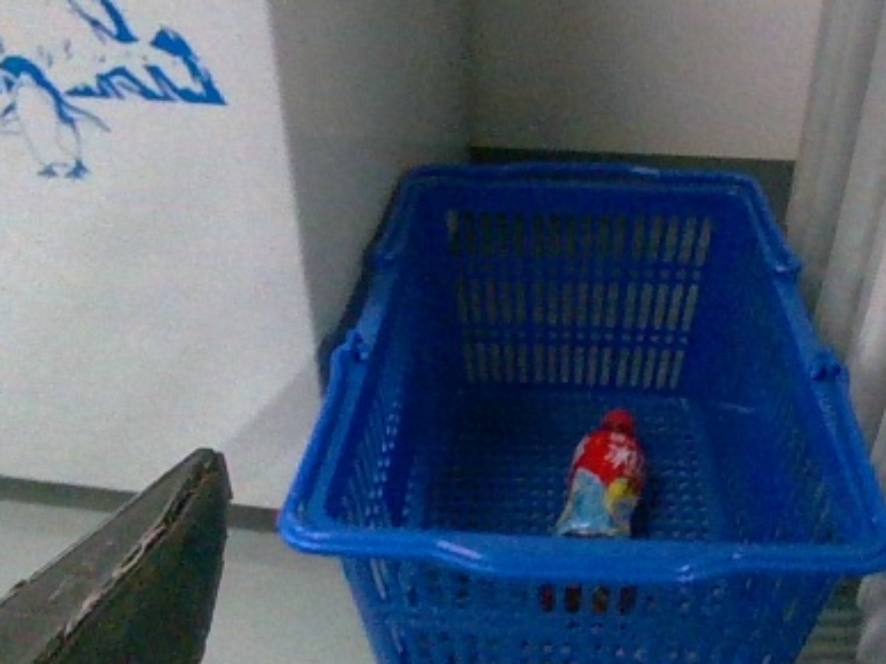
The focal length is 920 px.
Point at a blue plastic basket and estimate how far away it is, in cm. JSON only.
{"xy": [543, 298], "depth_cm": 90.1}
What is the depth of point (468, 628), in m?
0.580
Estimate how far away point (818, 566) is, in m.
0.481
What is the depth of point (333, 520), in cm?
52.3
